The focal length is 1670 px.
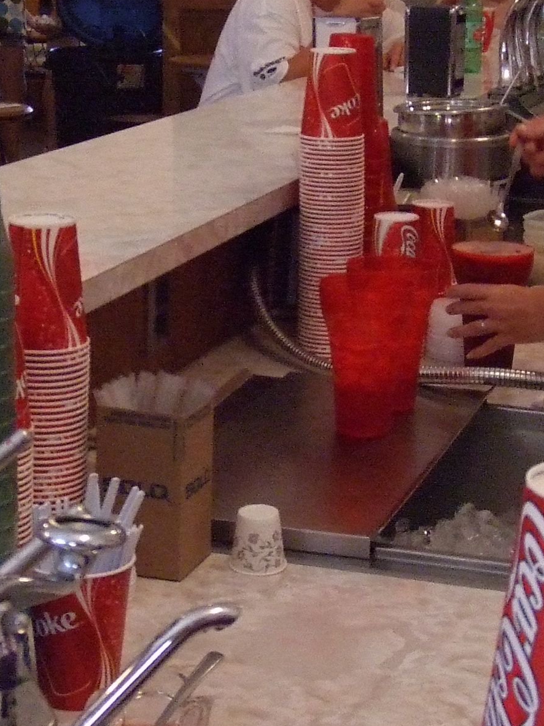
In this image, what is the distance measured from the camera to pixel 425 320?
7.48 feet

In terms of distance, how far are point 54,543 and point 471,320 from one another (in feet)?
5.36

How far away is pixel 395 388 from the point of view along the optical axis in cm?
225

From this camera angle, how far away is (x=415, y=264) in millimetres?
2264

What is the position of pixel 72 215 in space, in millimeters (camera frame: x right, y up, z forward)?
(-265, 195, 2206)

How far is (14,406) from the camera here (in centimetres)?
141

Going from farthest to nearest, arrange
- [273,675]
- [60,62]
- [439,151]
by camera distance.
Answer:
[60,62] > [439,151] > [273,675]

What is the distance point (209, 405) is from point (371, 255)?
700 millimetres

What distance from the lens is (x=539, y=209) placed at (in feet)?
11.1

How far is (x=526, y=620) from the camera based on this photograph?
733 millimetres

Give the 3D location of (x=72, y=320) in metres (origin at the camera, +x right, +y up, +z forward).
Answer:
(-0.19, 0.04, 1.62)

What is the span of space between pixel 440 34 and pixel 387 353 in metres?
1.05

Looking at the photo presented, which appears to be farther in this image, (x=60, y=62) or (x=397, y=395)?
(x=60, y=62)

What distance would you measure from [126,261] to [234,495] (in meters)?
0.31

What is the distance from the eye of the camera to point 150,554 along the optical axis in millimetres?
1768

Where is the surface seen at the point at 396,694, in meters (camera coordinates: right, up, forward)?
(0.11, -0.29, 1.51)

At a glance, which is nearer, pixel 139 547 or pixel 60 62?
pixel 139 547

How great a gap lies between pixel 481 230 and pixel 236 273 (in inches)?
19.6

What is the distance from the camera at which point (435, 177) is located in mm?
2947

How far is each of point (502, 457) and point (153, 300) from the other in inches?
21.9

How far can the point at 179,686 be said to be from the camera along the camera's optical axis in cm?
139

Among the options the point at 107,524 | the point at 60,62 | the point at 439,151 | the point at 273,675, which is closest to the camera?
the point at 107,524

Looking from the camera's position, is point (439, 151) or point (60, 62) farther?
point (60, 62)
